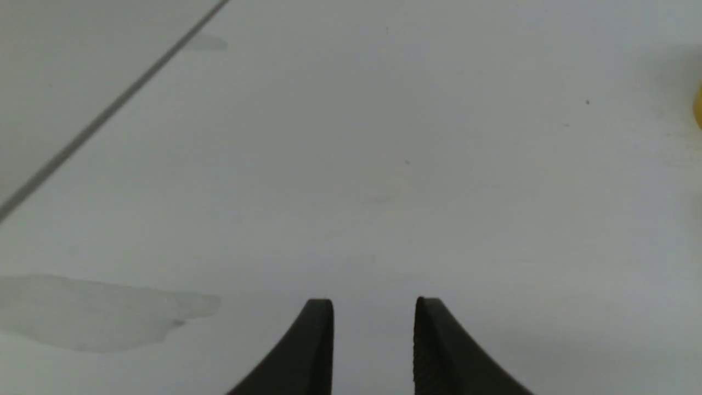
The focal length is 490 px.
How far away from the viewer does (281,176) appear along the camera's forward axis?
383mm

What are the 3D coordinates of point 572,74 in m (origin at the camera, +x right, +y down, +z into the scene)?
(0.214, -0.127, 0.487)

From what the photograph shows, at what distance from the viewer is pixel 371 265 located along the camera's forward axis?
312mm

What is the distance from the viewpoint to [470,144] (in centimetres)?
40.8

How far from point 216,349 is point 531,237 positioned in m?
0.207

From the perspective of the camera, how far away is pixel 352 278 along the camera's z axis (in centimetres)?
30.4

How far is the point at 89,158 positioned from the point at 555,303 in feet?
1.199

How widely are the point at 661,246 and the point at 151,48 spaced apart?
53.1cm

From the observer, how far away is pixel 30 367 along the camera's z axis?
0.263m

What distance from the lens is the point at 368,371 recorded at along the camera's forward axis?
25.7 cm

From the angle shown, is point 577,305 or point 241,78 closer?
point 577,305

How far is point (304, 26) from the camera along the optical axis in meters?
0.595

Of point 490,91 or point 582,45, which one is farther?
point 582,45

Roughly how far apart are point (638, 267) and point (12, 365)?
0.362 metres

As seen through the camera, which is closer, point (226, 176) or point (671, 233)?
point (671, 233)

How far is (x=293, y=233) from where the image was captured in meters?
0.335

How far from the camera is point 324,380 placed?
106 millimetres

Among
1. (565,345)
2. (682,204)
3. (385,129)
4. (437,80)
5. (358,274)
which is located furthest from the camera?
(437,80)

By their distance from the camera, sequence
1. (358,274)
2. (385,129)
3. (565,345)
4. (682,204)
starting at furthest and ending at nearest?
(385,129) > (682,204) > (358,274) > (565,345)

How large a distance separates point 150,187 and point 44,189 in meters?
0.081

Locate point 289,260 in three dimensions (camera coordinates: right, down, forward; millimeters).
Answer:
(-41, 37, 317)

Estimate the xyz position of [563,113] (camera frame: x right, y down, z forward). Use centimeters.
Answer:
(18.4, -7.9, 43.7)

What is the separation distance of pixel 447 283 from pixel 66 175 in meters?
0.304
